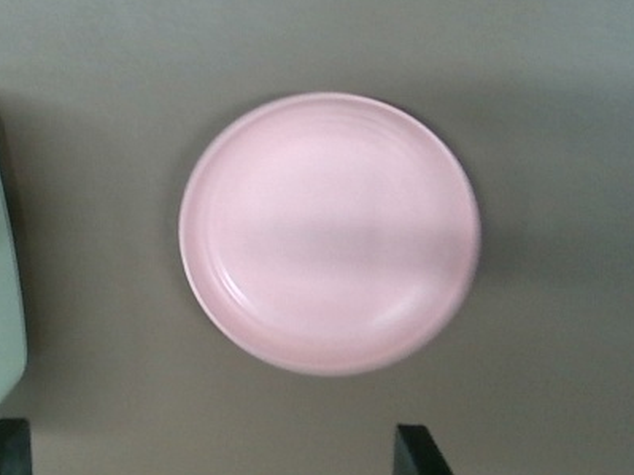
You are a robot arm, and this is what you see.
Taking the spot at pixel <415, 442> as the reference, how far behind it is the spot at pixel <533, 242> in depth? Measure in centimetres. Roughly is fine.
30 cm.
